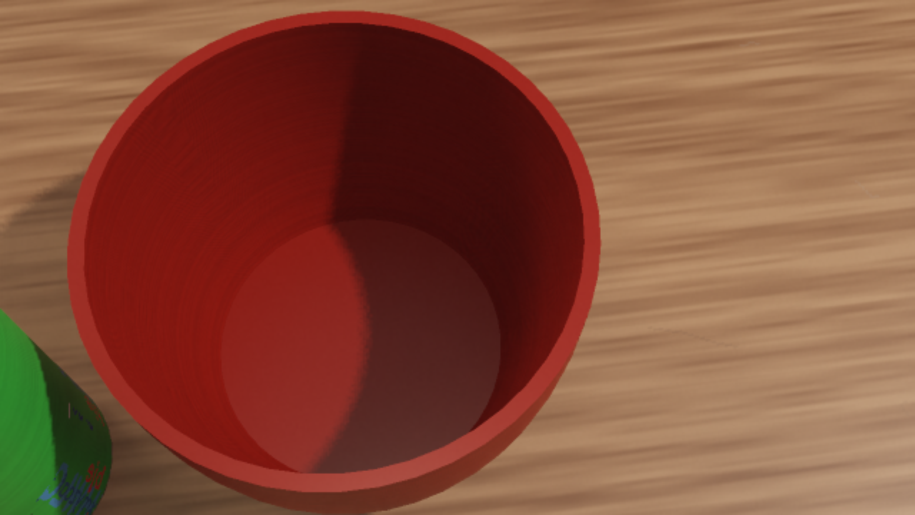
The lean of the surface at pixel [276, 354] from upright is 90 deg.
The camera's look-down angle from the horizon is 65 deg.
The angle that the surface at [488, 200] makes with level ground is 75 deg.
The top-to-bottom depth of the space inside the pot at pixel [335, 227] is 3.1 in.
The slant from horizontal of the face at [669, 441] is 0 deg.
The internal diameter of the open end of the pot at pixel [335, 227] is 4.5 in.
